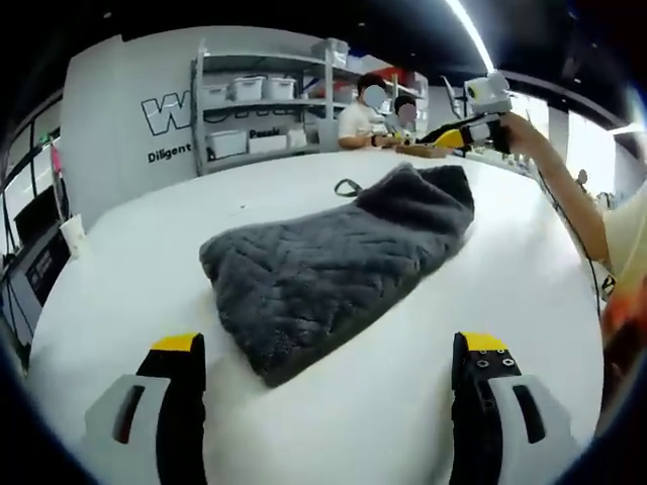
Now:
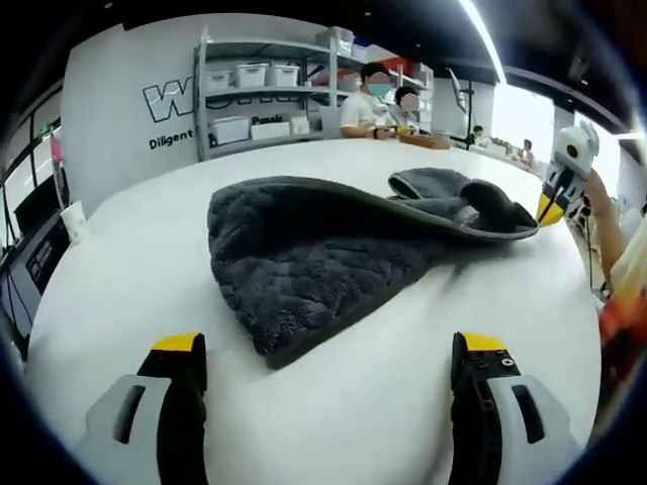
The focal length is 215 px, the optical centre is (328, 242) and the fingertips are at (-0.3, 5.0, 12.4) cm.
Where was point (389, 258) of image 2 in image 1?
[380, 271]
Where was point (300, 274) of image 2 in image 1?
[292, 296]
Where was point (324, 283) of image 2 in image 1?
[315, 302]
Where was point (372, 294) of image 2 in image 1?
[365, 308]
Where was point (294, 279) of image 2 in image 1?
[286, 301]
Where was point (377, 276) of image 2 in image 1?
[369, 289]
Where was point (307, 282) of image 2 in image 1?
[299, 303]
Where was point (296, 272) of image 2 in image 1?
[288, 294]
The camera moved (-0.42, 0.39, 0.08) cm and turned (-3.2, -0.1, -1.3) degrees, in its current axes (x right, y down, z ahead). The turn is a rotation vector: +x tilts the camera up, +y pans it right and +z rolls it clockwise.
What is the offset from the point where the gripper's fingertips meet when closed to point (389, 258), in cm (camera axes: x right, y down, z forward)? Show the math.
Match in image 1: (380, 271)
Lens distortion: small
Corrected for the turn = (380, 271) rotated by (3.2, 0.1, 1.3) degrees = (380, 260)
Shift in x = 380 − 389 = -9 px, too small to triangulate
Depth by eye ≈ 15.8 cm
Right of the camera ≈ 4.7 cm
Down from the camera ≈ 1.2 cm
From the fingertips = (right, down, depth) − fingertips = (4.7, 1.2, 15.8) − (-0.3, 5.0, 12.4) = (5.0, -3.8, 3.4) cm
If I closed now, would that point be between the fingertips? no
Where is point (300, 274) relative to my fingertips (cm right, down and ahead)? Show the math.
Match in image 1: (292, 296)
Lens distortion: small
Corrected for the turn = (292, 296) rotated by (3.2, 0.1, 1.3) degrees = (292, 283)
Shift in y = 283 − 274 = 9 px, too small to triangulate
Depth by eye ≈ 13.5 cm
Right of the camera = (x − centre x) × depth / focal length = (300 − 328) × 13.5 / 215 = -1.8 cm
Down from the camera = (y − centre y) × depth / focal length = (274 − 242) × 13.5 / 215 = 2.0 cm
From the fingertips = (right, down, depth) − fingertips = (-1.8, 2.0, 13.5) − (-0.3, 5.0, 12.4) = (-1.5, -3.0, 1.1) cm
If I closed now, would that point be between the fingertips? no
